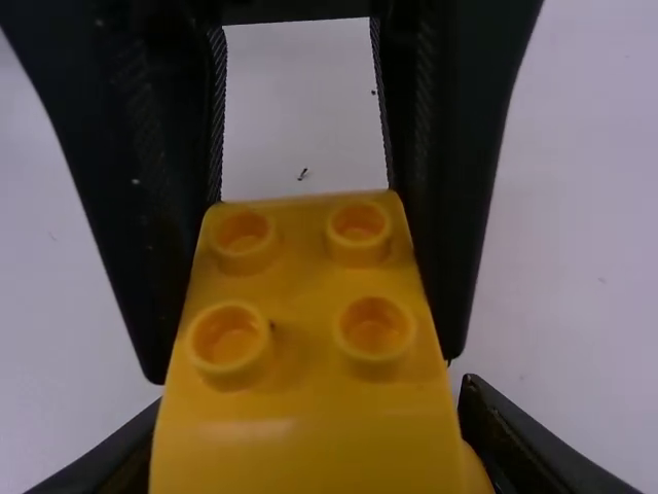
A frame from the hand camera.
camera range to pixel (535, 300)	122 mm
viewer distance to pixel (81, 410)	106 mm
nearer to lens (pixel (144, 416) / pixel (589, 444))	Pixel (144, 416)
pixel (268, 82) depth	212 mm
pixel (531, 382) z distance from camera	106 mm
